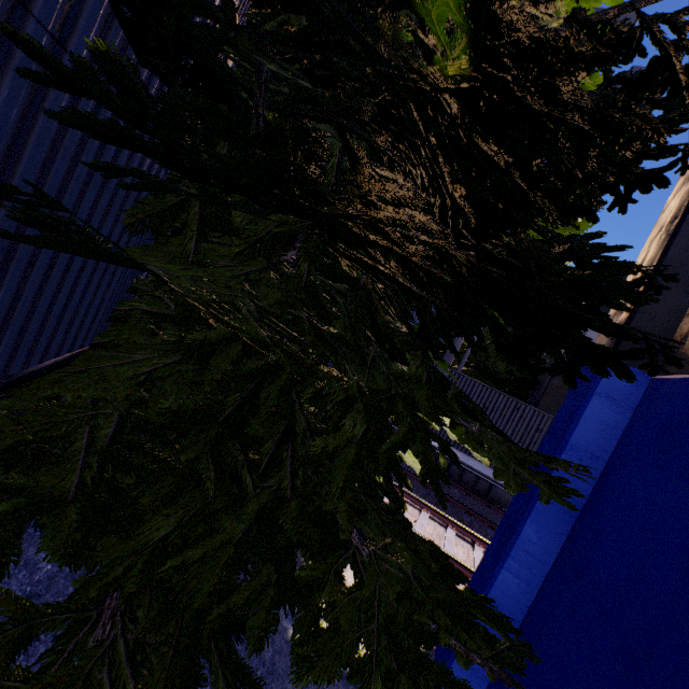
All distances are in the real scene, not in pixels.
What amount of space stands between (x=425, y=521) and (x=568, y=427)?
6.10m

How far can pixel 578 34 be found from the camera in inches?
60.4

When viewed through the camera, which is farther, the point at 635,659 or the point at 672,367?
the point at 672,367

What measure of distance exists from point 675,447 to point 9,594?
16.3 feet

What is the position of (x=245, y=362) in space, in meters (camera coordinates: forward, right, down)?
(3.77, -1.08, 0.19)

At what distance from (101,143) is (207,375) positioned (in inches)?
60.9

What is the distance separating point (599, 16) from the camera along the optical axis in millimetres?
1438

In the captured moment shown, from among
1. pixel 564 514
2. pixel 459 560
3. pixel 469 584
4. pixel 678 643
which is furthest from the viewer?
pixel 459 560

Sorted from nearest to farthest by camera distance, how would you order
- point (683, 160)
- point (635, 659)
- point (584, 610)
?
point (635, 659) < point (683, 160) < point (584, 610)

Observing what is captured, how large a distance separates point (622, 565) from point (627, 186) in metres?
3.48

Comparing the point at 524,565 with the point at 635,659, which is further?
the point at 524,565

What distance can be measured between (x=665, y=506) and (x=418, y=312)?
3.40 metres

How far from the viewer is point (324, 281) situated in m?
4.28

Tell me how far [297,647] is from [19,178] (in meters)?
2.55

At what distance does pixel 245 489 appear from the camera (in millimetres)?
2613

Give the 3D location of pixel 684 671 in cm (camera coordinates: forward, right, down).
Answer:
(213, 210, 202)

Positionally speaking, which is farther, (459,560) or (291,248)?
(459,560)

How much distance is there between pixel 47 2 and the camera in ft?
4.29

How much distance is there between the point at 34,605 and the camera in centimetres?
175

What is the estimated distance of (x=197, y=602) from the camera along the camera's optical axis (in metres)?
1.86

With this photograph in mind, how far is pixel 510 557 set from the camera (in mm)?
4500

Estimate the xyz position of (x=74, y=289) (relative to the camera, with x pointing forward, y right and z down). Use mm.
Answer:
(2367, -1853, -381)

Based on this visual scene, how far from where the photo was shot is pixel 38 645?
3.28m
